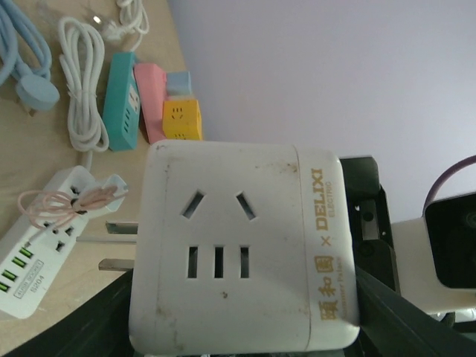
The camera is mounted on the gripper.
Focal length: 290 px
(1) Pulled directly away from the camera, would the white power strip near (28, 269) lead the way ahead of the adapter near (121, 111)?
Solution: no
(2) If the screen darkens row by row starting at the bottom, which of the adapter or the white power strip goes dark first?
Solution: the white power strip
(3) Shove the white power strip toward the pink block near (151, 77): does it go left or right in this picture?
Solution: right
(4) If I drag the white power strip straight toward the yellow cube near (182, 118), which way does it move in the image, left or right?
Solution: right
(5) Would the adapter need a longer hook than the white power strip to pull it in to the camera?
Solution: yes
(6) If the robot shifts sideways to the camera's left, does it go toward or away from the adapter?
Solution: toward
